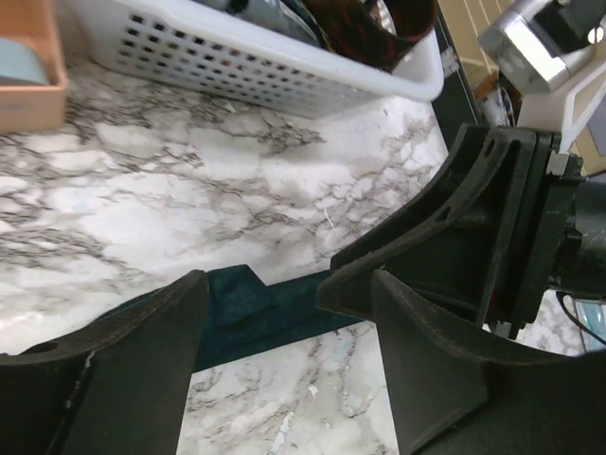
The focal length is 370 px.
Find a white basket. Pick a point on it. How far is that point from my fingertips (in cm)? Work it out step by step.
Where the fingertips would meet: at (289, 279), depth ≈ 14.9 cm
White basket: at (182, 43), depth ≈ 20.3 cm
Forward = object depth − fingertip depth = 20.3 − 14.9 = 5.4 cm
Right of the fingertips ≈ -6.2 cm
Down from the fingertips ≈ -12.3 cm
Distance = √(forward² + right² + down²) = √(5.4² + (-6.2)² + (-12.3)²) = 14.8 cm
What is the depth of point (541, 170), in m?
0.14
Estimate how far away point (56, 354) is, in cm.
6.9
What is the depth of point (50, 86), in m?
0.18
